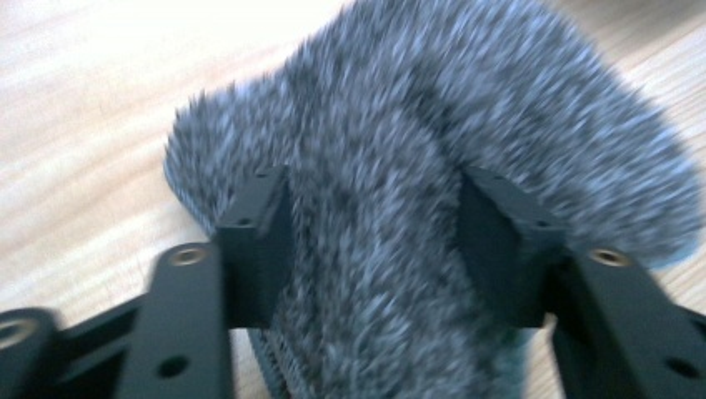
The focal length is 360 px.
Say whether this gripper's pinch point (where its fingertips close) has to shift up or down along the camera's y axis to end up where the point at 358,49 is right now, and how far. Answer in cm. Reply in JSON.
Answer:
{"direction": "up", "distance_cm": 5.0}

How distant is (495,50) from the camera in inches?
4.62

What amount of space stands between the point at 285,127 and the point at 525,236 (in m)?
0.091

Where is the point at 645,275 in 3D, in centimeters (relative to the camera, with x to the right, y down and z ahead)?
(5.3, 1.4, 6.5)

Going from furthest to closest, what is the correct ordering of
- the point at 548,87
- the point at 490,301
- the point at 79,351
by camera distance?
1. the point at 548,87
2. the point at 490,301
3. the point at 79,351

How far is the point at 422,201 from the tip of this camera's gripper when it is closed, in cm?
1.8

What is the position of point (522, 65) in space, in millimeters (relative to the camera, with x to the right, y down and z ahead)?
(54, -43, 115)

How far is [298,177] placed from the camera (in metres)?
0.123

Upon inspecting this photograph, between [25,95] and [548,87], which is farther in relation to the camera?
[25,95]

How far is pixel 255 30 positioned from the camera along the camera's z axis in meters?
0.170

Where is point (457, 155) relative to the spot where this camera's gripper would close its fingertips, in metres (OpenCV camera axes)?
(0.029, -0.010, 0.010)

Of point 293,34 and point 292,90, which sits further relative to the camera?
point 293,34

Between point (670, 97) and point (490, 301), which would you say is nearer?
point (490, 301)

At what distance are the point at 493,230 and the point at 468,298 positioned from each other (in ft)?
0.083

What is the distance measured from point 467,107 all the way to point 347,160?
0.139ft

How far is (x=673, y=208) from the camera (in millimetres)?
98

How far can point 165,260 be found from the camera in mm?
72

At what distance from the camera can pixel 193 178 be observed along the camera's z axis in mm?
120

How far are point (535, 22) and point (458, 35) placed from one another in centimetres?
2.4

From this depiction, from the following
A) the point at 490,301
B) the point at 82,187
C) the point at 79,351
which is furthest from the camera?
the point at 82,187

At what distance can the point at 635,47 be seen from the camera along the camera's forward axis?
0.162 m

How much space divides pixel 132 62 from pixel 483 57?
151 mm

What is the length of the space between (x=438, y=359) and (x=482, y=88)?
0.083m

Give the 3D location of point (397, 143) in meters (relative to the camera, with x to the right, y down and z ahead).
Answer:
(0.014, -0.018, 0.115)

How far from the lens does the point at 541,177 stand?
0.110m

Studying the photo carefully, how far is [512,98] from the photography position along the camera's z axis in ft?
0.376

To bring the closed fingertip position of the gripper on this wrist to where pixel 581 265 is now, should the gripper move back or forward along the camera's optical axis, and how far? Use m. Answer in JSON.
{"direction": "back", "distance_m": 0.040}
